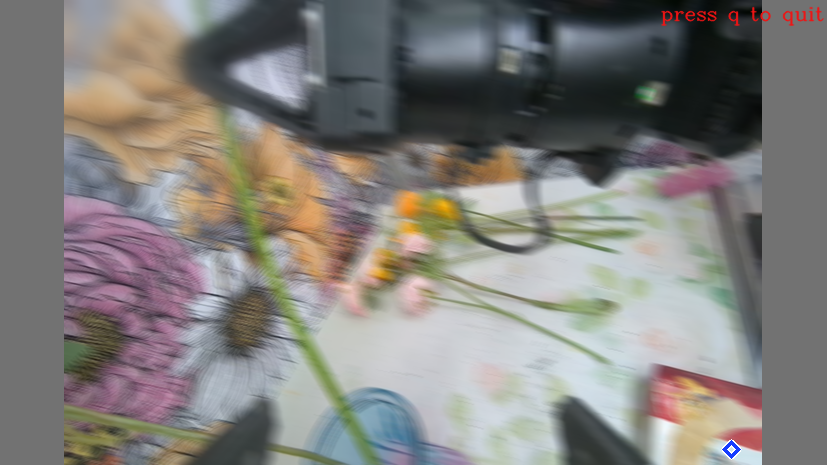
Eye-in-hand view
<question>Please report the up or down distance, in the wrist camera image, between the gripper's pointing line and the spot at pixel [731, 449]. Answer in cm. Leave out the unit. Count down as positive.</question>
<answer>18.5</answer>
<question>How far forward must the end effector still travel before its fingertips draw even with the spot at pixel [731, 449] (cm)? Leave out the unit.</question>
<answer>9.8</answer>
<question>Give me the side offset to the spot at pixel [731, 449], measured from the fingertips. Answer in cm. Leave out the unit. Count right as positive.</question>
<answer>29.0</answer>
